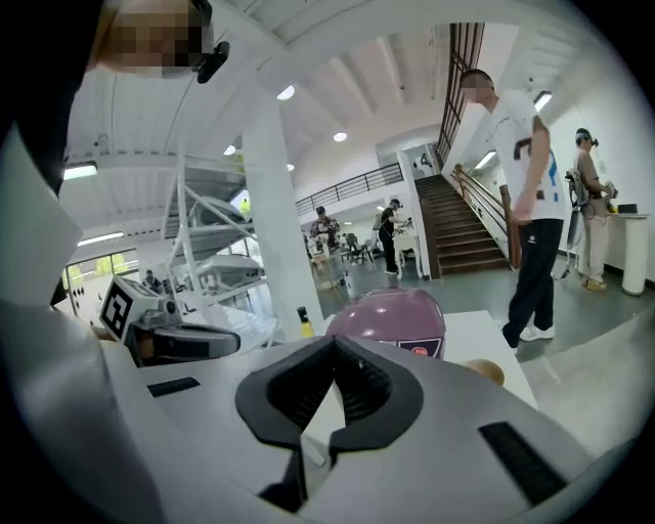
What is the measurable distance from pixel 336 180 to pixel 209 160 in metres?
6.850

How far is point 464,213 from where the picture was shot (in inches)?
113.99

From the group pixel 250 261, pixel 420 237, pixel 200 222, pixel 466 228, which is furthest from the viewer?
pixel 466 228

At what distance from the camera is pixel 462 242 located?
7.989 ft

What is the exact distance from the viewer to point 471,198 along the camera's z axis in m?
2.897

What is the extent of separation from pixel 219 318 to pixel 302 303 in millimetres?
1260

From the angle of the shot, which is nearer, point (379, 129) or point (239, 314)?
point (239, 314)

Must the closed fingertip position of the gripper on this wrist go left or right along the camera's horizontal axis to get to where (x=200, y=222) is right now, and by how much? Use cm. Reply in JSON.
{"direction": "left", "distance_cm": 85.1}

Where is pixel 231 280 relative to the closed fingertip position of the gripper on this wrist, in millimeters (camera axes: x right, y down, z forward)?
(-672, 78, 796)

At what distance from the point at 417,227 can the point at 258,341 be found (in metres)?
2.516

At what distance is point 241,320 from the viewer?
136.4 centimetres

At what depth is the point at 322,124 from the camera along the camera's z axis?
212.90 inches

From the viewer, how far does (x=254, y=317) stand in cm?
141.1

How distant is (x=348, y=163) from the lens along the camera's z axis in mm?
6399

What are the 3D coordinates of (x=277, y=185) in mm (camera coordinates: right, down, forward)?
(-396, -521, 971)

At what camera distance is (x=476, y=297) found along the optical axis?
1406mm

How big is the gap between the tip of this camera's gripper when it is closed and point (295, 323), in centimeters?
102.0

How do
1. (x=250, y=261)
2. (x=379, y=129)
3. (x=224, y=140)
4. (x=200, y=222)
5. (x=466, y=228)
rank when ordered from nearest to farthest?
(x=200, y=222) → (x=250, y=261) → (x=224, y=140) → (x=466, y=228) → (x=379, y=129)

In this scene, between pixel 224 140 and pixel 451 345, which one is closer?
pixel 451 345

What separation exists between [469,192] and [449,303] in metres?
3.276

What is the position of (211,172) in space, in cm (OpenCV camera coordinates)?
(-87.5, -62.7, 83.1)

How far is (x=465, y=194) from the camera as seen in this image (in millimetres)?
3112

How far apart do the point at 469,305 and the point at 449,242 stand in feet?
5.612

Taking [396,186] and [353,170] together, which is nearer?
[396,186]

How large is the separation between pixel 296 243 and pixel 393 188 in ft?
19.807

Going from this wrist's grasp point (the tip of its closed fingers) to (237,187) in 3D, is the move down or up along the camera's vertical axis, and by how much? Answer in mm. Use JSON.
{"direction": "up", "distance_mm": 724}

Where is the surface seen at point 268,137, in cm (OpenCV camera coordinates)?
(-48.7, -90.5, 90.4)
